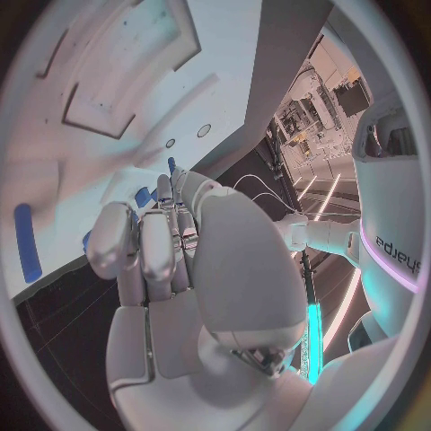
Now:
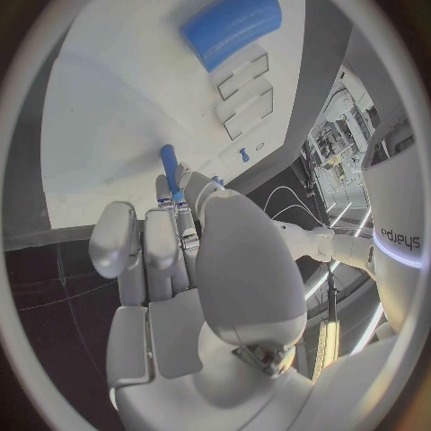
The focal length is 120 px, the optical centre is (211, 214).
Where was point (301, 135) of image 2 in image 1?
[267, 111]
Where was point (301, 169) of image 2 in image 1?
[267, 150]
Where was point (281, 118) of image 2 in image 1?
[236, 81]
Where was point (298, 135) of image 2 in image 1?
[264, 111]
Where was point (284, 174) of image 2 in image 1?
[248, 158]
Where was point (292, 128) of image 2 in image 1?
[255, 101]
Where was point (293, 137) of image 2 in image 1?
[257, 115]
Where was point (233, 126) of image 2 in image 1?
[100, 114]
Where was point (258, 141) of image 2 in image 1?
[198, 124]
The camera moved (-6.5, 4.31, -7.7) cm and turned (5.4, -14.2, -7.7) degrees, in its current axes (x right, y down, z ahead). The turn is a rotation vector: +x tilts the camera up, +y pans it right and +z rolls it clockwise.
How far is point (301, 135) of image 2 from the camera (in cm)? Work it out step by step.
In image 1: (267, 111)
Lens distortion: too large to triangulate
Depth ~ 29.3 cm
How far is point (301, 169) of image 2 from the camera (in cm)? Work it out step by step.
In image 1: (267, 150)
Lens distortion: too large to triangulate
Depth ~ 65.6 cm
